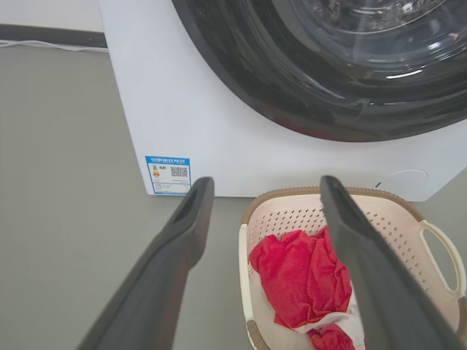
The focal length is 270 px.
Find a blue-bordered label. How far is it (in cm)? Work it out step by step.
Pixel: (168, 174)
Opposite edges: (150, 175), (190, 175)
Span in pixels = 190 - 150 = 40 px
True span: about 6.8 cm
Depth = focal length * true span / span in pixels = 270 * 6.8 / 40 = 45.9 cm
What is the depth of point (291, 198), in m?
0.421
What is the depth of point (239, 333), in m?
0.405
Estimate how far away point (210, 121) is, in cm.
37.0
